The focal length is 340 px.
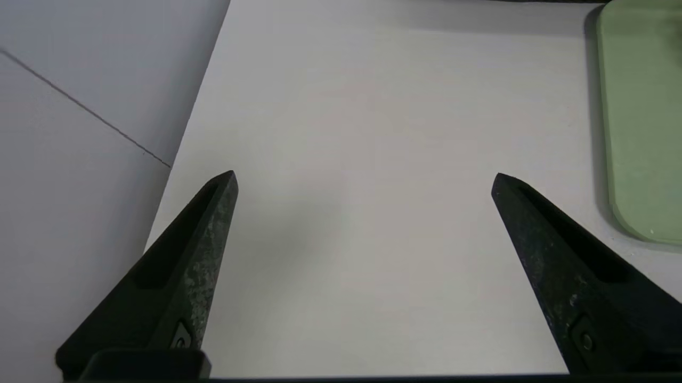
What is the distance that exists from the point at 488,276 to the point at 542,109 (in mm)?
179

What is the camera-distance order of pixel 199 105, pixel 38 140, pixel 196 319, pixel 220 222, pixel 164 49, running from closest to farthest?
pixel 196 319
pixel 220 222
pixel 38 140
pixel 164 49
pixel 199 105

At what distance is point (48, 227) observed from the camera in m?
0.274

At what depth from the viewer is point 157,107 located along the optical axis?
0.368m

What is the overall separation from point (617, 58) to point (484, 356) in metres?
0.328

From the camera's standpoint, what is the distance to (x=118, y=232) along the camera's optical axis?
13.58 inches

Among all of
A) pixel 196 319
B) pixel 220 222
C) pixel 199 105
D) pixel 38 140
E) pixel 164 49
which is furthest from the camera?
pixel 199 105

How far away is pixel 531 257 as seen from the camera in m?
0.099

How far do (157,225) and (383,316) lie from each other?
0.791ft

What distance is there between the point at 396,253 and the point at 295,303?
10.1cm

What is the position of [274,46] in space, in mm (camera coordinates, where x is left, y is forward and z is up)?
(78, 408, 176)

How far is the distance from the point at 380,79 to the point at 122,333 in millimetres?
356

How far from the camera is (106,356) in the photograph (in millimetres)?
57

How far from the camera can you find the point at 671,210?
29.5 cm

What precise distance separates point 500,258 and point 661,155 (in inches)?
7.12

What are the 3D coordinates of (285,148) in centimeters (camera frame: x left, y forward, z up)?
(5.8, 36.0, 4.7)

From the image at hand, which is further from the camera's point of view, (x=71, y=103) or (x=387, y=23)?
(x=387, y=23)

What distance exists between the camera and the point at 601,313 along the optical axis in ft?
0.233

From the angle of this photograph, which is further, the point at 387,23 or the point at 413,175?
the point at 387,23

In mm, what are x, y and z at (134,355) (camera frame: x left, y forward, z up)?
(35, 58, -28)

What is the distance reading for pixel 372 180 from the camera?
1.107ft

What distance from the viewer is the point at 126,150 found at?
0.337m

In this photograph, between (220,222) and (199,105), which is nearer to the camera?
(220,222)
